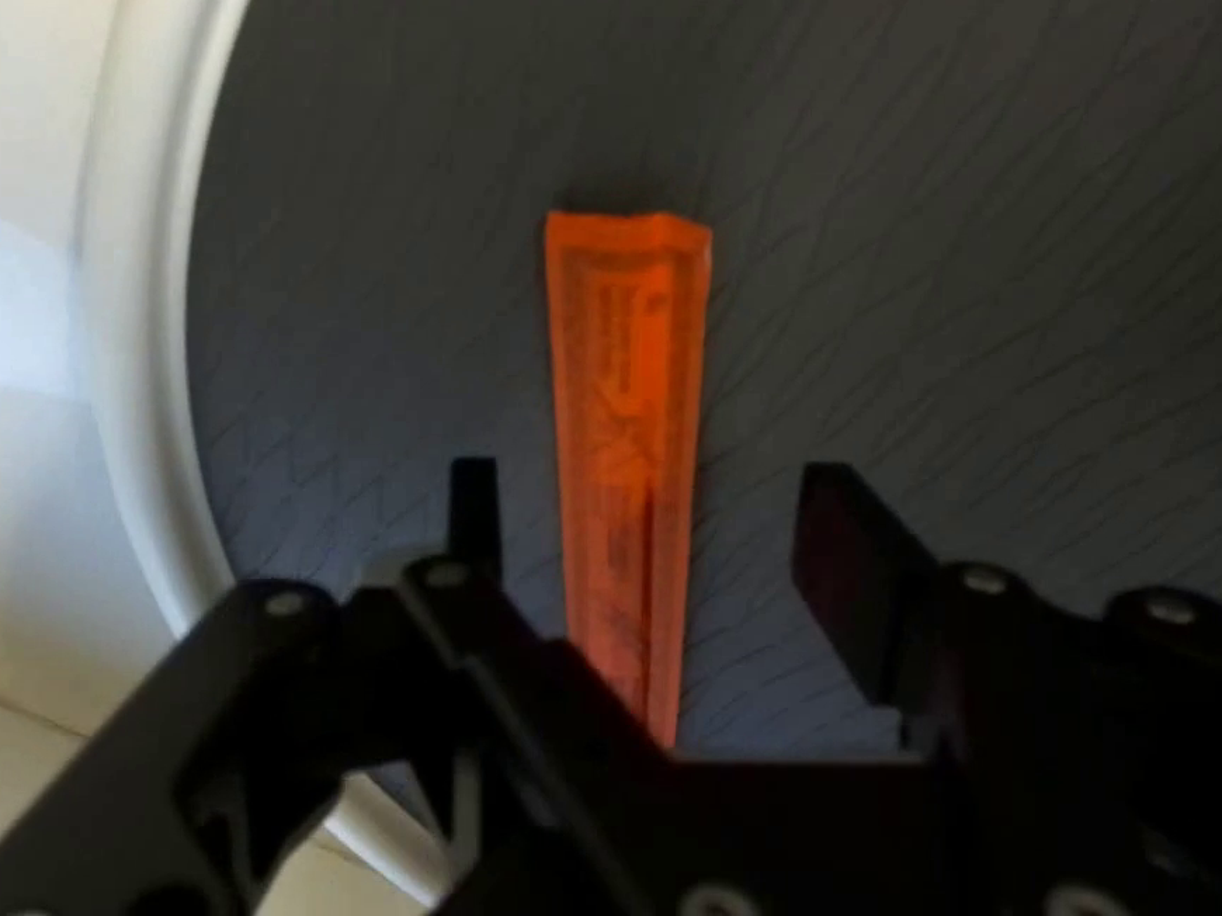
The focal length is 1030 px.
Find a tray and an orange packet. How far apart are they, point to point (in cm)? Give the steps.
Tray: at (135, 325), depth ≈ 19.4 cm
Orange packet: at (628, 424), depth ≈ 18.3 cm
Difference in the image plane ≈ 9.3 cm
Depth difference = 19.4 - 18.3 = 1.1 cm
Distance = √(difference in the image plane² + depth difference²) = √(9.3² + 1.1²) = 9.4 cm
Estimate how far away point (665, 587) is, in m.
0.210
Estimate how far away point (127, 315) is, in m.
0.193
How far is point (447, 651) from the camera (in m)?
0.107
